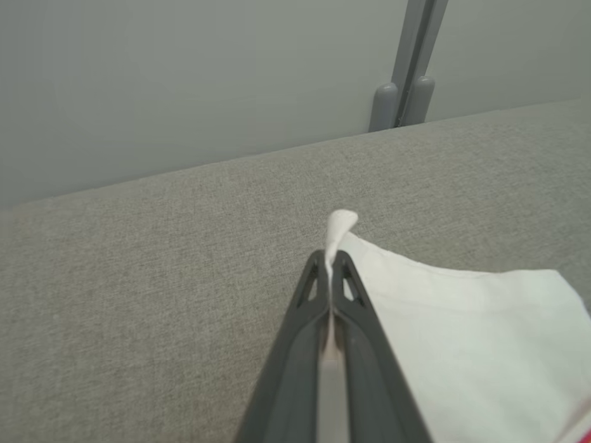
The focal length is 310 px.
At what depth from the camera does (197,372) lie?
13.4 cm

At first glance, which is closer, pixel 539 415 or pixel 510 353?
pixel 539 415

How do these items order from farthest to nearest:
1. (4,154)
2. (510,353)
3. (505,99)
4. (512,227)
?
(505,99) > (4,154) > (512,227) > (510,353)

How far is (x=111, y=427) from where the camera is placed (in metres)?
0.124

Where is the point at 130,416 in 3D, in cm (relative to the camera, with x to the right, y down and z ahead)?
(-6.5, 7.7, 12.6)

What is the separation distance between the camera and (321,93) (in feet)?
1.577

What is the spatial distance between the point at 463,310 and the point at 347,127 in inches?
17.41

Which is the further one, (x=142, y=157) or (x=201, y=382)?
(x=142, y=157)

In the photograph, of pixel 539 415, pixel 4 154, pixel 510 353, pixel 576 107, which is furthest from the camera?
pixel 4 154

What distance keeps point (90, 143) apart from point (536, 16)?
69.9 cm

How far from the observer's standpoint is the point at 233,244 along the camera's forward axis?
0.578ft

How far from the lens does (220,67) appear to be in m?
0.424

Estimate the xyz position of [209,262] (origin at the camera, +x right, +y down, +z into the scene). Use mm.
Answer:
(-44, 22, 170)

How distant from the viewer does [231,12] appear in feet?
1.242

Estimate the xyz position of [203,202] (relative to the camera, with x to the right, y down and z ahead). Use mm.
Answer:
(-56, -11, 202)

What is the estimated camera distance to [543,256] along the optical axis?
0.152 m

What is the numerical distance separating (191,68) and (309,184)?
0.305m

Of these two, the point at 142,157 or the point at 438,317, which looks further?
the point at 142,157

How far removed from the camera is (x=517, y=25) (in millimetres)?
461

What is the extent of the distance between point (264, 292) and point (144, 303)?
0.058 metres

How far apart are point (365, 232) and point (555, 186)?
137 millimetres

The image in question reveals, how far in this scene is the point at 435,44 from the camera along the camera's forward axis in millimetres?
466

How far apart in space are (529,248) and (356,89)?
1.311ft
